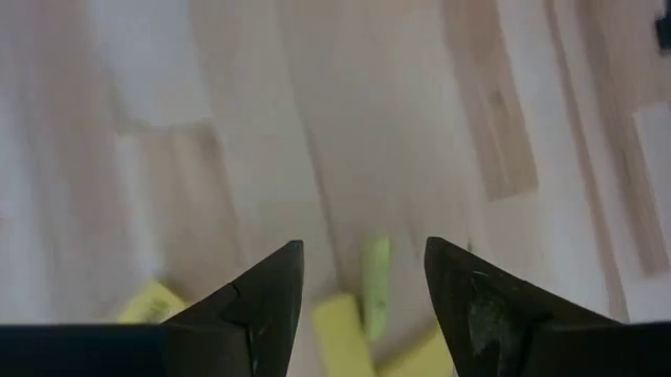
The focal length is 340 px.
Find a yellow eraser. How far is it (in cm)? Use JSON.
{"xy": [339, 330], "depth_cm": 16.3}
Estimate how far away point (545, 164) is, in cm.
20.8
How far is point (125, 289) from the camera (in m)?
0.151
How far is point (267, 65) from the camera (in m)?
0.172
